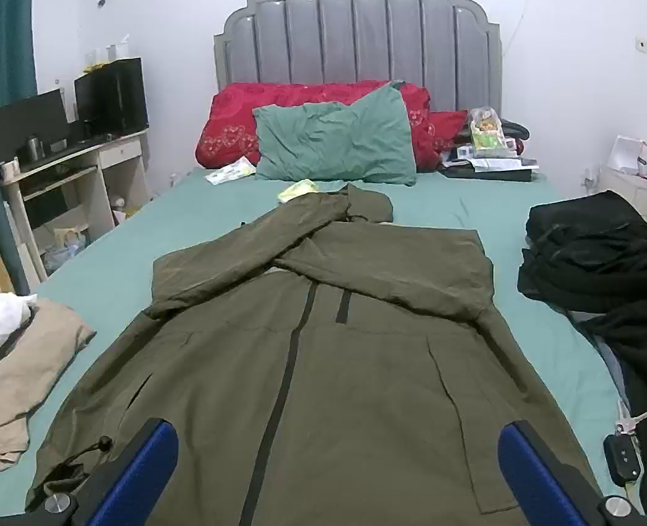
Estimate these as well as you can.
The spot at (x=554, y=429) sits 310 millimetres from the camera.
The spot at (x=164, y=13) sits 1650 millimetres from the camera.
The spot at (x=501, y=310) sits 544 millimetres from the camera.
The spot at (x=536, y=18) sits 1460 millimetres from the camera.
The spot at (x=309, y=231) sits 758 millimetres from the camera.
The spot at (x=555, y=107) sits 1669 millimetres from the camera.
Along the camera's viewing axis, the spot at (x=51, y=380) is 441 millimetres out.
